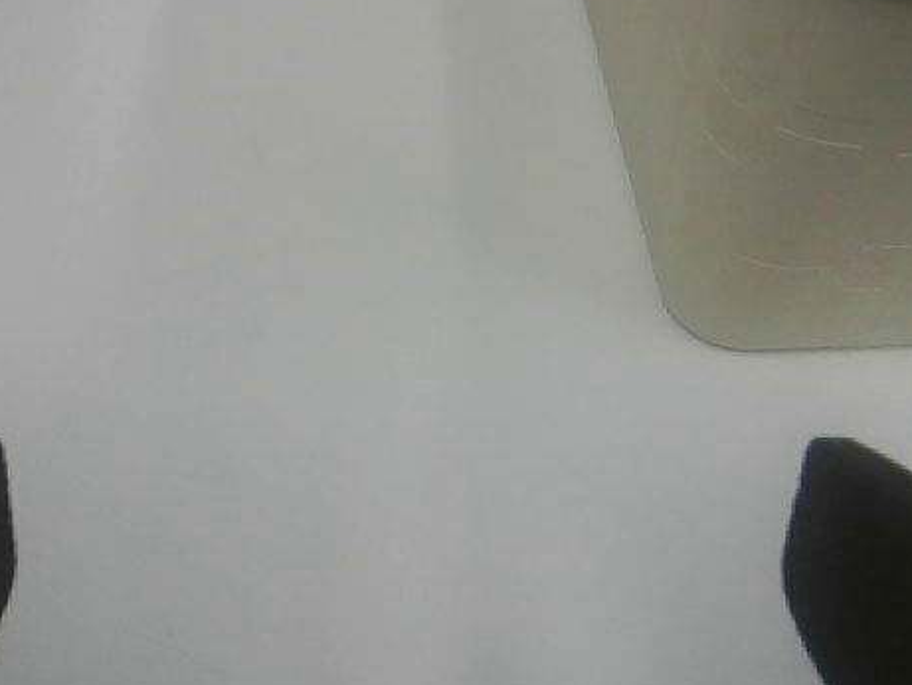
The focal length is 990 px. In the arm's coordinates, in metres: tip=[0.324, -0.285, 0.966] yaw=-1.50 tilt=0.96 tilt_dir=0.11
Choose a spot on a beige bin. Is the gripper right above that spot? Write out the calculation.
Beige bin: at (796, 147)
Where the gripper would land: below the picture
Gap right in the picture ≈ 0.124 m
Gap up in the picture ≈ 0.162 m
Picture right, in the arm's axes = (cos(yaw), sin(yaw)) = (cos(-1.50), sin(-1.50)) = (0.071, -0.997)
Picture up, in the arm's axes = (-sin(yaw), cos(yaw)) = (0.997, 0.071)
Move = gap right * picture right + gap up * picture up = 0.124 * (0.071, -0.997) + 0.162 * (0.997, 0.071) = (0.170, -0.112) m
New position = tip + move = (0.324, -0.285) + (0.170, -0.112) = (0.494, -0.397) m
Distance to move = sqrt(0.170^2 + (-0.112)^2) = 0.204 m
Lined up (within 0.02 m)? 0.204 >= 0.02, so no
